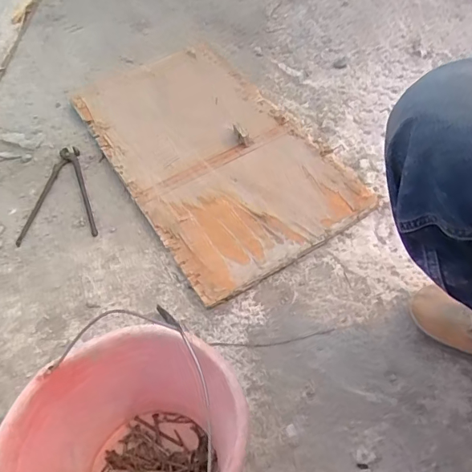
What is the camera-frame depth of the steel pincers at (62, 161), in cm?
88.7
